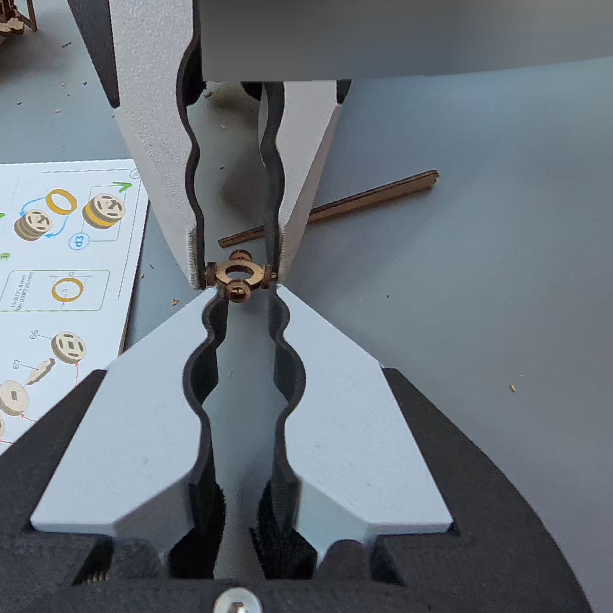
<question>I want to know how far the thin wooden stick @ (334,206) is from pixel (337,390). Use centimetres. Format: JSON</question>
<answer>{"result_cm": 12.2}</answer>
<question>Where along the depth axis is pixel (182,415), counting from the camera (centimetres)? Format: JSON</question>
<answer>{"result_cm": 7.9}</answer>
<question>Tell me: the thin wooden stick @ (334,206) or pixel (450,415), which is nearer the camera? Format: JSON</question>
<answer>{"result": "pixel (450,415)"}</answer>
